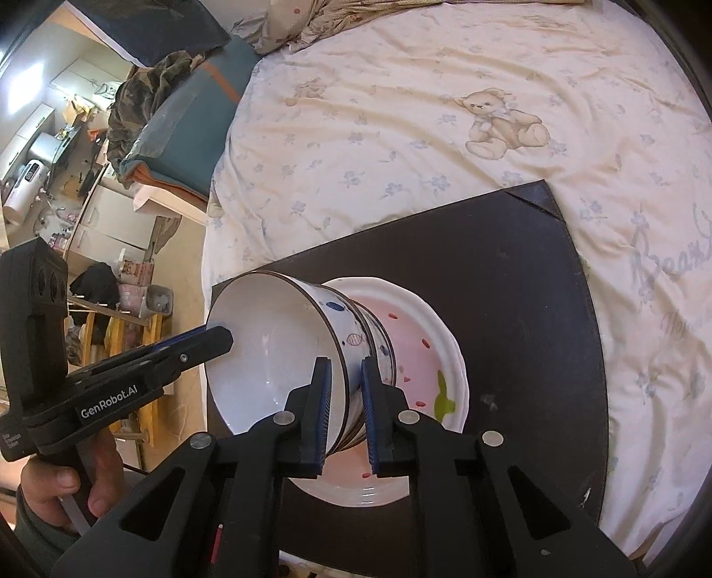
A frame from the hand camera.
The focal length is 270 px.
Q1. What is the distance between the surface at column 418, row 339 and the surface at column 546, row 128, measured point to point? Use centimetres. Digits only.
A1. 28.0

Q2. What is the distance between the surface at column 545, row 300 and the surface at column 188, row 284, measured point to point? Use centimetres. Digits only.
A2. 165.5

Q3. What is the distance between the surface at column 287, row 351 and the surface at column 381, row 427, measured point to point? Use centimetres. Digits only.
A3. 10.5

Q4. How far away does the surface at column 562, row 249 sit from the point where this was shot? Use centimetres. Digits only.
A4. 18.5

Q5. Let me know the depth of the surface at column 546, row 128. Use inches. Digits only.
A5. 8.0

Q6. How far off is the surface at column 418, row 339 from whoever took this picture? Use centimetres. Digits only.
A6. 21.4

